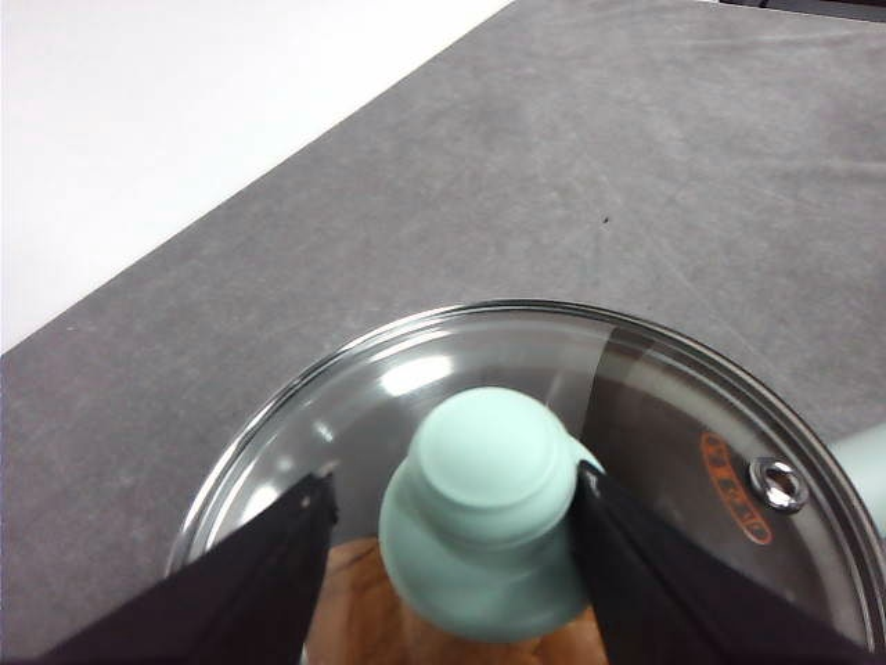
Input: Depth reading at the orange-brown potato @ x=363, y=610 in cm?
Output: 14.0 cm.
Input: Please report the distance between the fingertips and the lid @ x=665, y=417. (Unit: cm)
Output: 7.4 cm.
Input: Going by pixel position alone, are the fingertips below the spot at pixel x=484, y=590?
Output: No.
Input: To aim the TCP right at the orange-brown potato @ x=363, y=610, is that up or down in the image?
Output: Down.
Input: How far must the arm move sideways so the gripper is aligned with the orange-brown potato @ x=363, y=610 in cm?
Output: 2.1 cm left.
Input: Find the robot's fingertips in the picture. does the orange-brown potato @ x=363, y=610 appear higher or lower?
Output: Lower.
